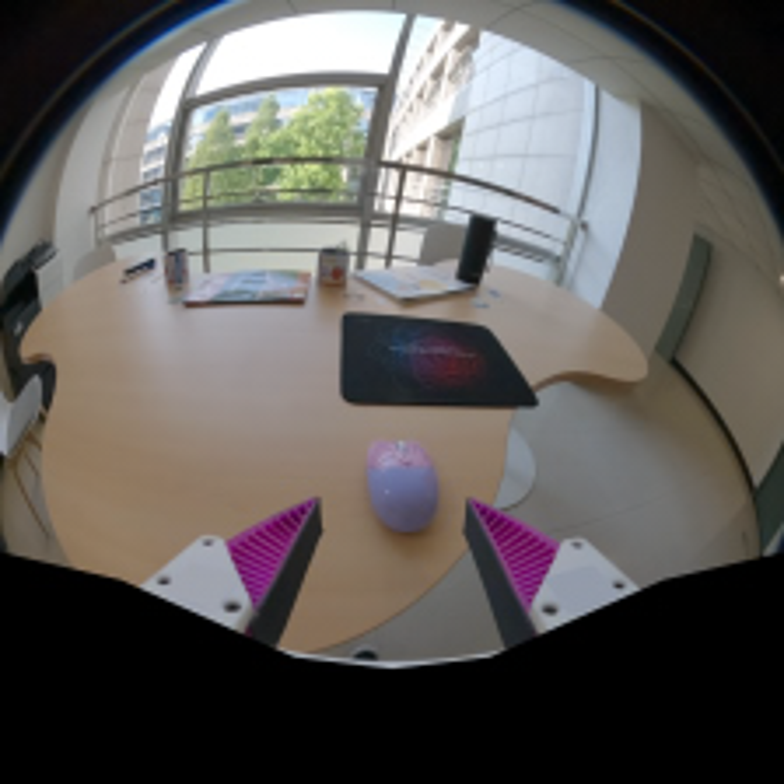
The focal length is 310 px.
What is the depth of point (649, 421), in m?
1.883
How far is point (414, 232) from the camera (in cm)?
181.4
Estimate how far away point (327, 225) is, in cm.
175.5
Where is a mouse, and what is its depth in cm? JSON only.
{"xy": [400, 477], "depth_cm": 26.1}
